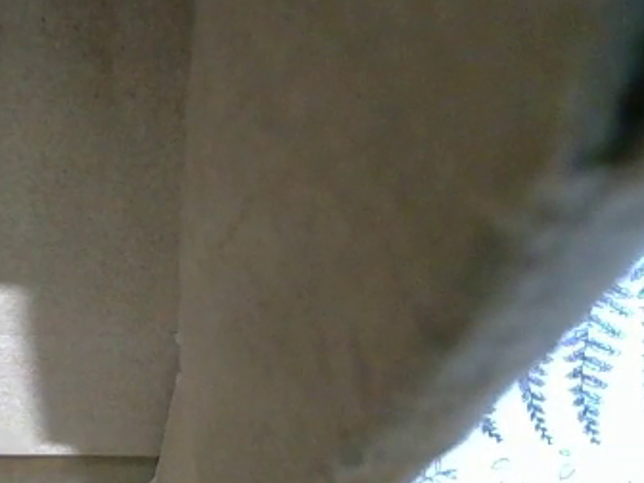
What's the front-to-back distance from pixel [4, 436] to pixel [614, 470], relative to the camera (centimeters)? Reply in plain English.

With pixel [4, 436] set to zero depth, pixel [614, 470] sits at 4.4 centimeters.

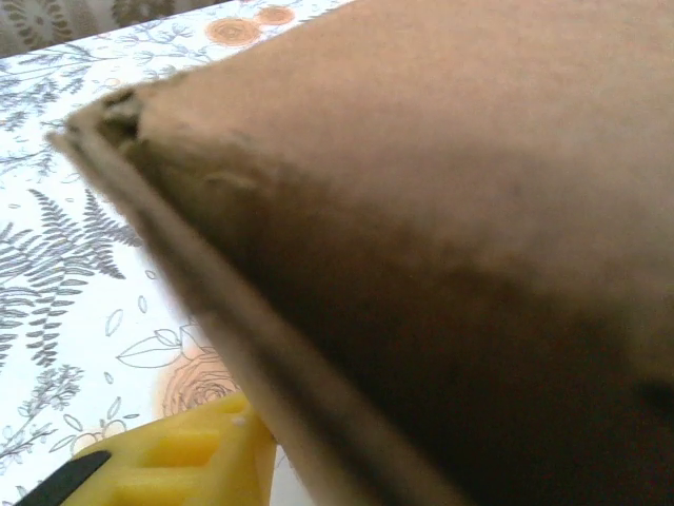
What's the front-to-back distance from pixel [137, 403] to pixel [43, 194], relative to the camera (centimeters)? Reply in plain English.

With pixel [137, 403] set to zero depth, pixel [43, 194] sits at 4.9 centimeters.

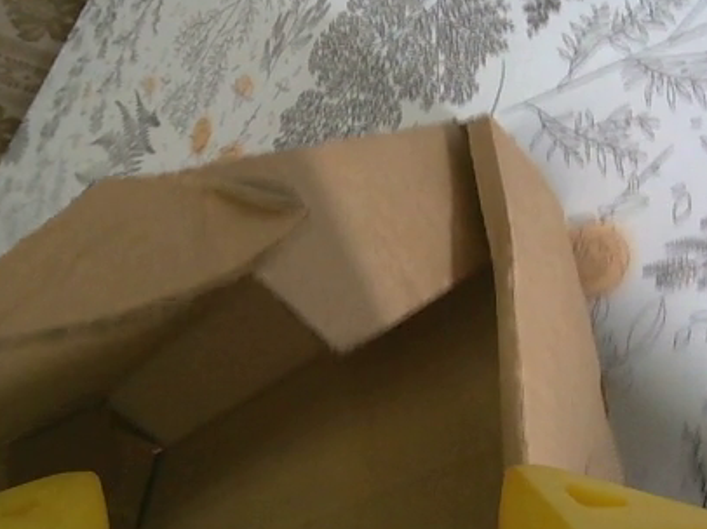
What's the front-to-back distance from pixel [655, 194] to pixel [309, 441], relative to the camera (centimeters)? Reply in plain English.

With pixel [655, 194] set to zero depth, pixel [309, 441] sits at 5.4 centimeters.

